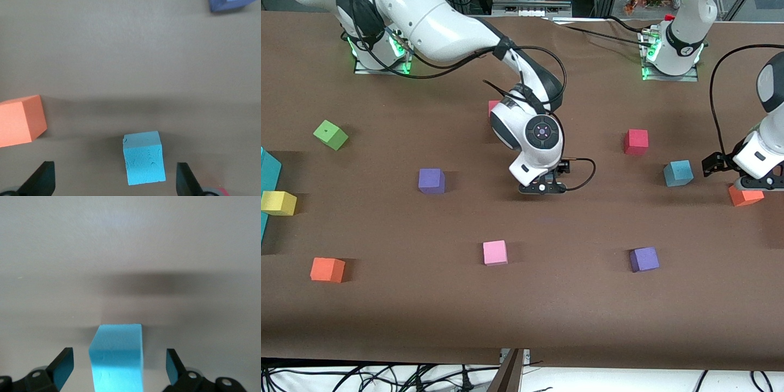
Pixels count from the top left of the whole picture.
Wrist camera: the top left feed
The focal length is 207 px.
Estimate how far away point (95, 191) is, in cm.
37.8
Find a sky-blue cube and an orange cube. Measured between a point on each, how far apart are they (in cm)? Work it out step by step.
Sky-blue cube: pixel (143, 158), depth: about 30.4 cm
Orange cube: pixel (14, 121), depth: about 29.8 cm
Offset across the image: about 19.5 cm
Depth offset = 30.4 - 29.8 = 0.6 cm
Total distance = sqrt(offset across the image^2 + depth offset^2) = sqrt(19.5^2 + 0.6^2) = 19.5 cm
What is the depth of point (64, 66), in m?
0.346
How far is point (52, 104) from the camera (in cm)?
35.5
